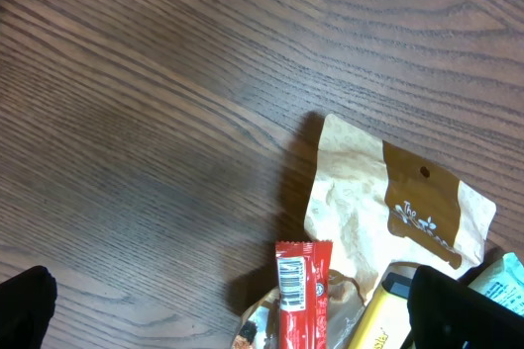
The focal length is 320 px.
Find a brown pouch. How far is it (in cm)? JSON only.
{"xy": [396, 211], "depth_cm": 18.4}
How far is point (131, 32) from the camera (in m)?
0.200
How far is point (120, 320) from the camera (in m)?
0.246
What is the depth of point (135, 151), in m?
0.217
